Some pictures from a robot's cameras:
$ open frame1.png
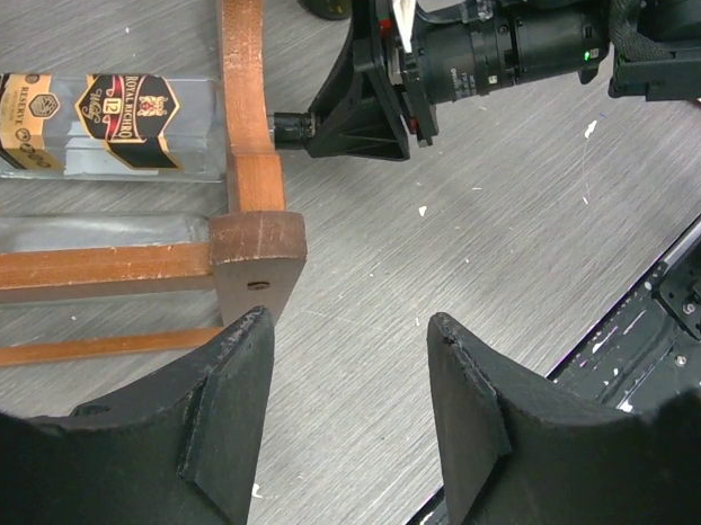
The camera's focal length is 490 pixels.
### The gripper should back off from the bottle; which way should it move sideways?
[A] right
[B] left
A

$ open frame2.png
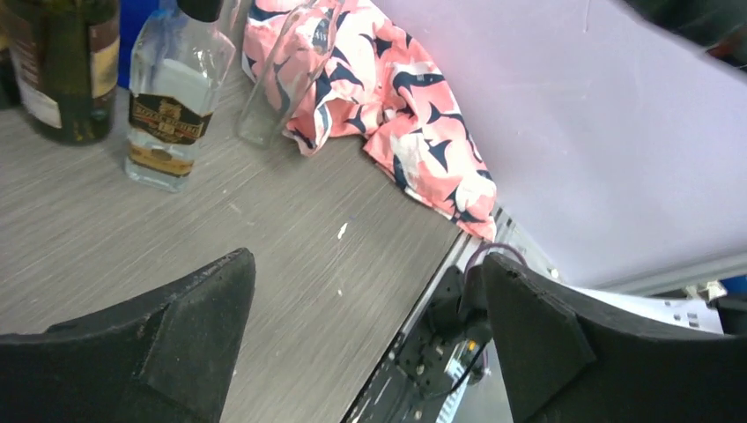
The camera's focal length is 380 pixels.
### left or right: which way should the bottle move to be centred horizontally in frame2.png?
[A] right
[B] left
A

